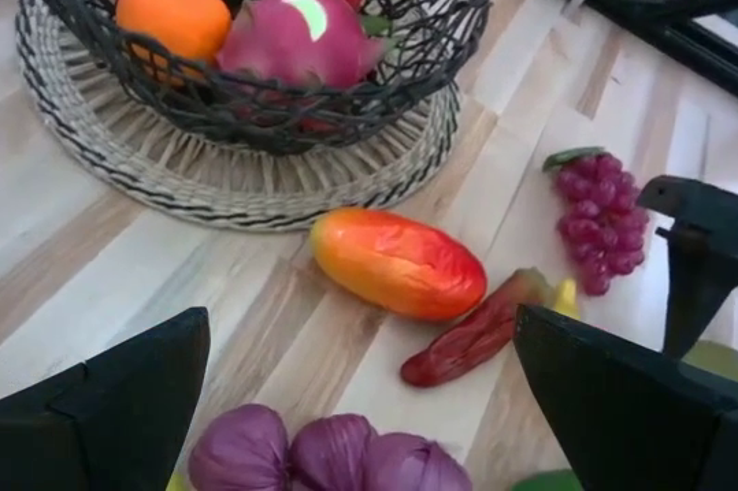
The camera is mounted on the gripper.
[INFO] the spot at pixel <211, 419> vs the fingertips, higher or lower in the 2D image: lower
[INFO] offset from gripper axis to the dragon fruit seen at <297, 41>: 2.5 centimetres left, 8.2 centimetres up
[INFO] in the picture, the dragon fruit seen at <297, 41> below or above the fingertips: above
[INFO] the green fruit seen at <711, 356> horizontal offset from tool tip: 26.1 centimetres right
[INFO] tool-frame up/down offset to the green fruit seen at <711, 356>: 11.9 centimetres down
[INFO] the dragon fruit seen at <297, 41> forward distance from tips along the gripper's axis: 19.4 centimetres
